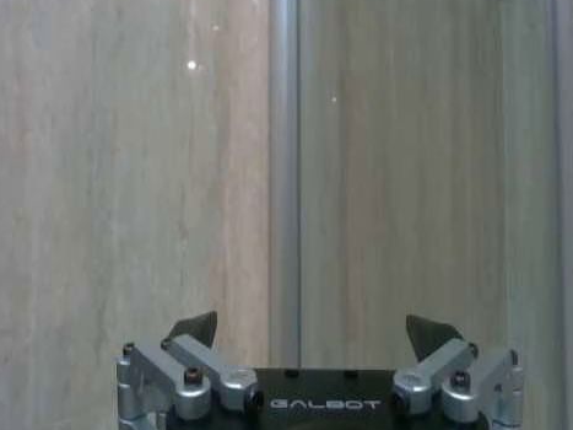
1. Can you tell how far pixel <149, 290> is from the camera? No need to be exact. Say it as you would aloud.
Fifty-two centimetres.
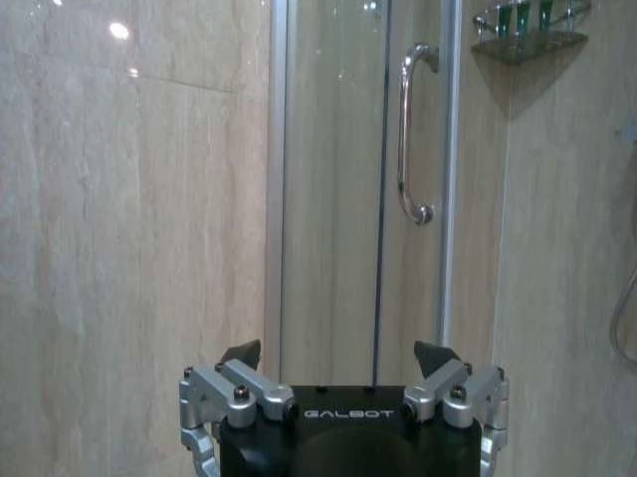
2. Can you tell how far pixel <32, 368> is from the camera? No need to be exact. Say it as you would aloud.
Fifty-nine centimetres.
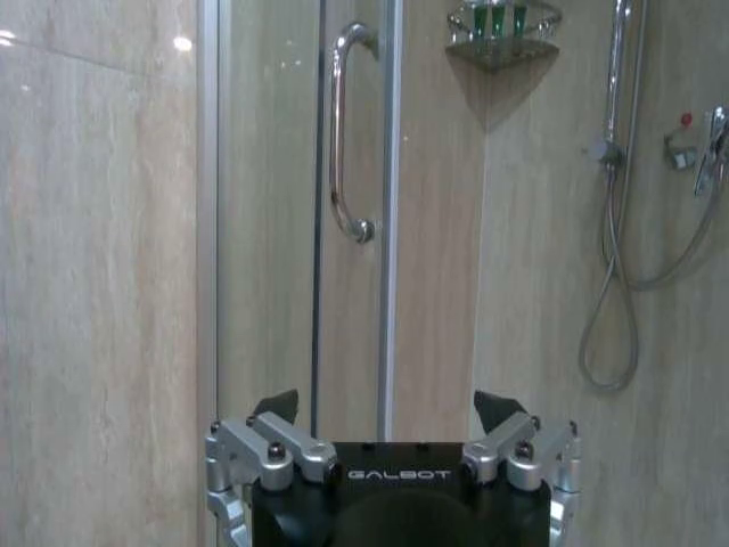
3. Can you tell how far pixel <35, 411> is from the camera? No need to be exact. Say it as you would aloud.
Fifty-eight centimetres.
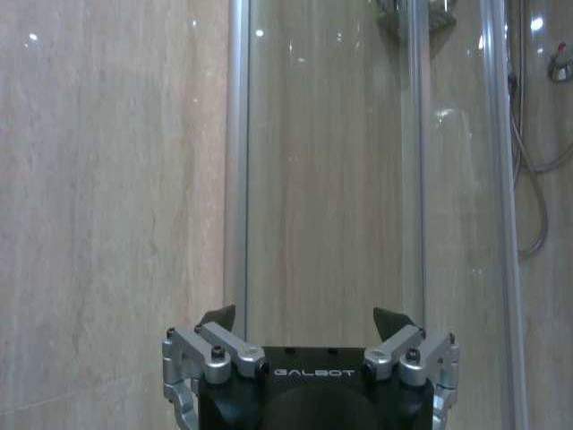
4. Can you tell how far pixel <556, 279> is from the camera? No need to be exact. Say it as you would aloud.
Eighty-seven centimetres.
